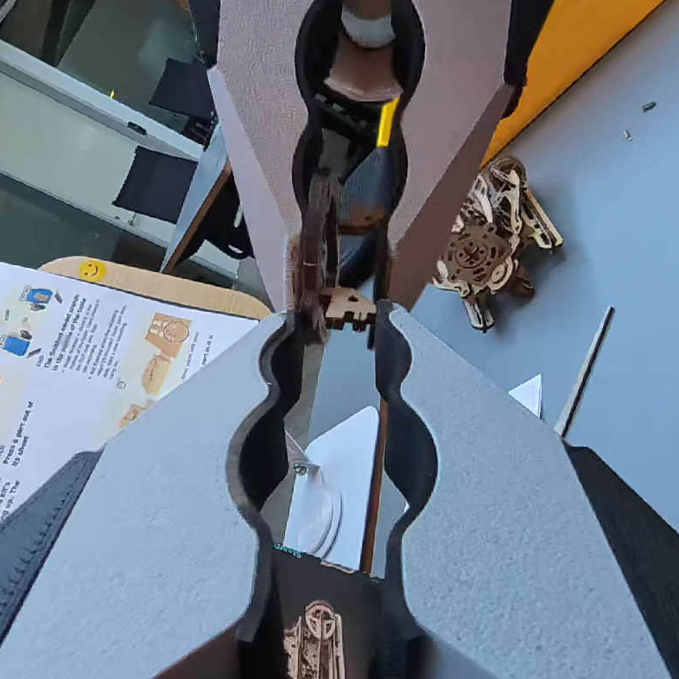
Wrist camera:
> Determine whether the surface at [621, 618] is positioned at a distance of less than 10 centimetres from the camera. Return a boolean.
true
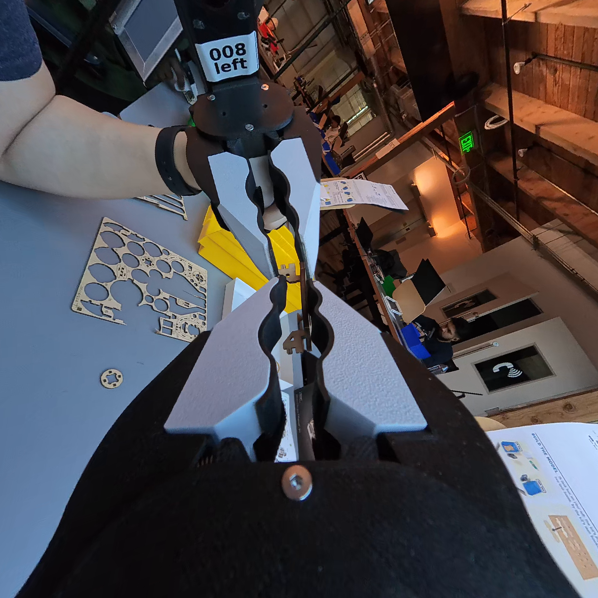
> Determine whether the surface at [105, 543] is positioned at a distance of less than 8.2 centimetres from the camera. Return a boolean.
true
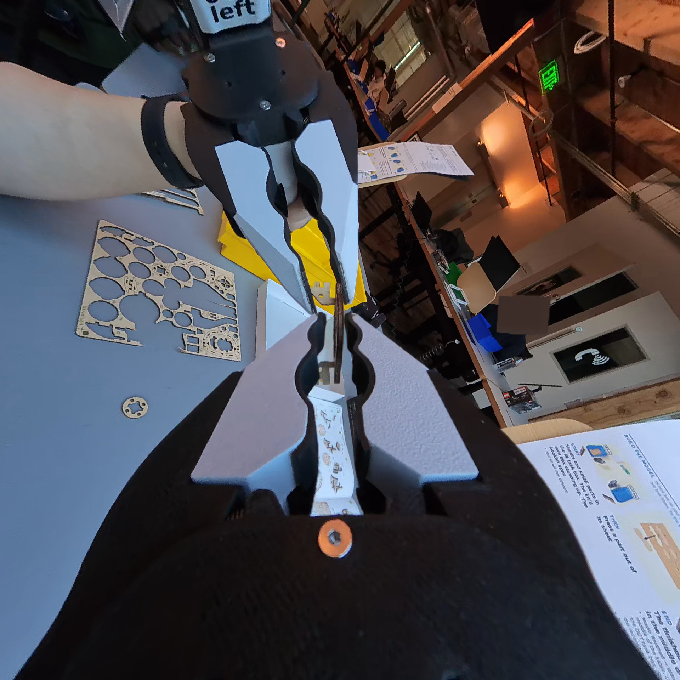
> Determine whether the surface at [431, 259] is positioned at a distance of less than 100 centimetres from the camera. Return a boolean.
false
